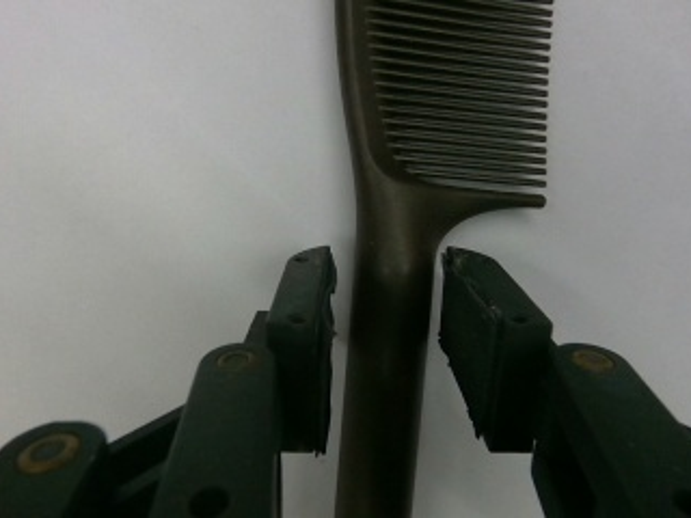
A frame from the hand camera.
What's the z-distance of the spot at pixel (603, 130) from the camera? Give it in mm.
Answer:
116 mm
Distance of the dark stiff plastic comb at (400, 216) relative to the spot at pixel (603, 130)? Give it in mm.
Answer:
66 mm
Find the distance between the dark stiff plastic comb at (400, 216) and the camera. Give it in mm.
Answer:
86 mm
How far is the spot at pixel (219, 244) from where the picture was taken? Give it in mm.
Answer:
113 mm
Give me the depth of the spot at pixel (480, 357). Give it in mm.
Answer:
73 mm
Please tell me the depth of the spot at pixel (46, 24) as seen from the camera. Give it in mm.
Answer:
104 mm
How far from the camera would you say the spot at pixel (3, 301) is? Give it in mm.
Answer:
111 mm
